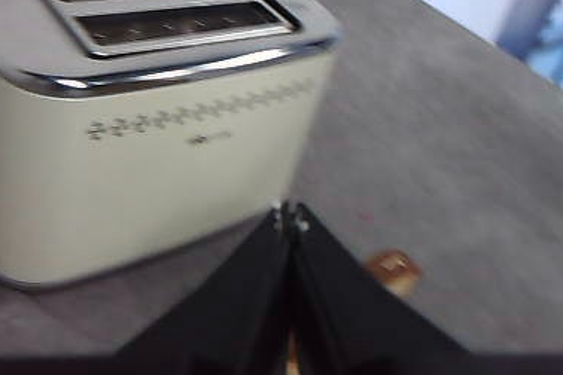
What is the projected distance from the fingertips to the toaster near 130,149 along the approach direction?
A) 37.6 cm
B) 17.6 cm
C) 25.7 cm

C

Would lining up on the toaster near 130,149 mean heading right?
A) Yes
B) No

B

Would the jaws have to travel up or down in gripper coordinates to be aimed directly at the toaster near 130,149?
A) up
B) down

B

